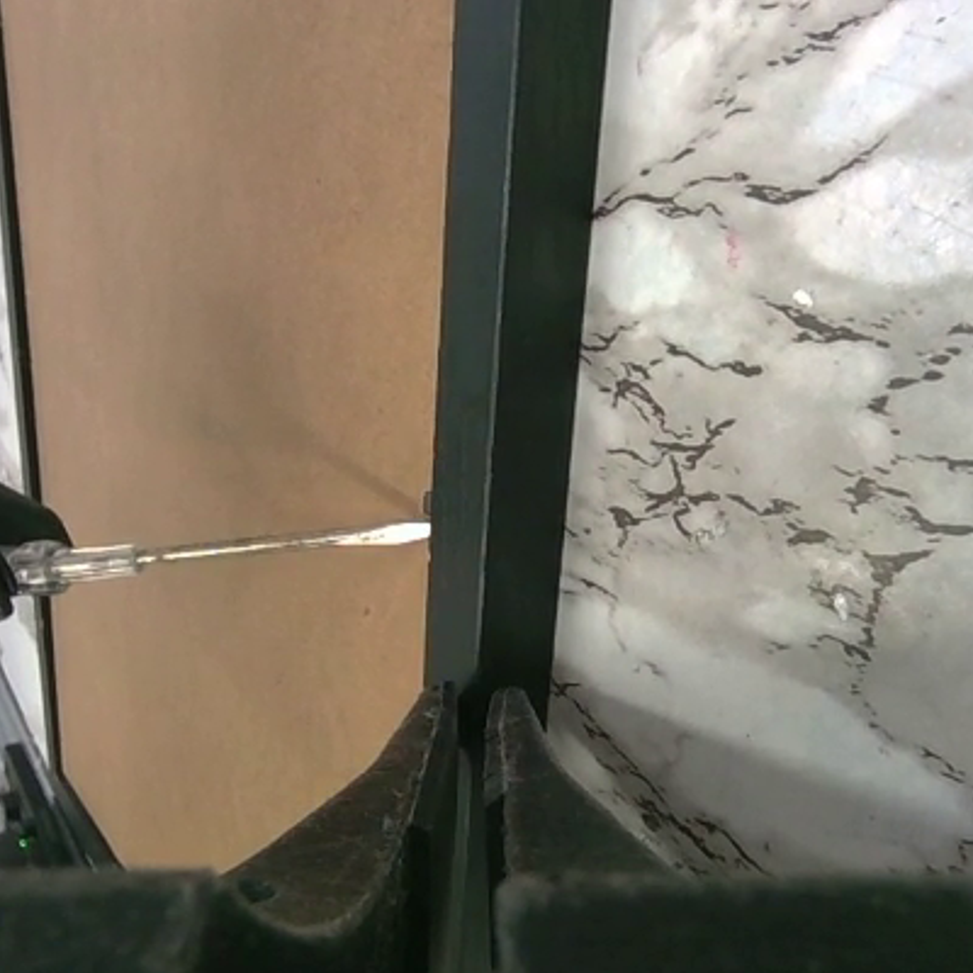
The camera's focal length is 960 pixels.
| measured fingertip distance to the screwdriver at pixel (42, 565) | 0.081 meters |
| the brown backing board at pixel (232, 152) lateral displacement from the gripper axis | 0.056 meters to the left |
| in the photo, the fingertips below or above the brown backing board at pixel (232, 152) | below |
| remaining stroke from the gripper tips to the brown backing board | 0.125 meters |
